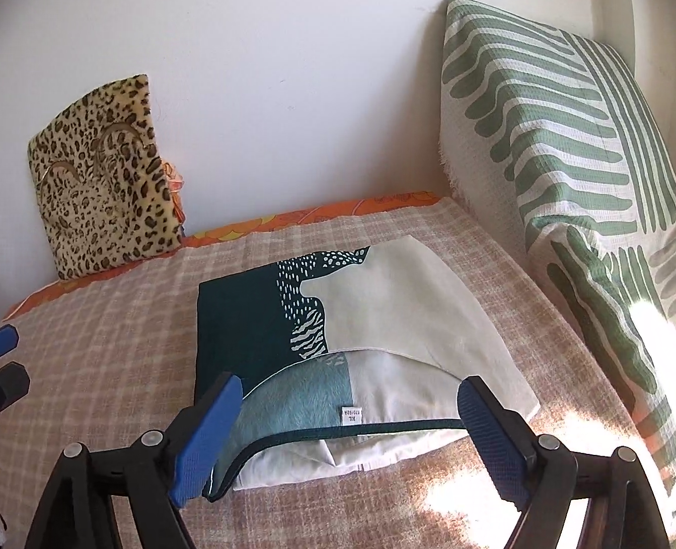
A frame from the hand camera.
Input: For this image, determine the depth of point 515,178.
Output: 16.3 inches
Input: How far back from the lens is point 522,382?
Output: 8.2 inches
Input: depth of point 201,190 relative to point 233,258, how much more
Output: 5.0 inches
Input: Check: point 173,71 nearer than 40 inches to camera? (Y/N)
Output: Y
Input: I want to know how far point 330,512 is from the camera.
Output: 6.9 inches
Input: Point 493,54 is how far from the camera?
Output: 14.9 inches
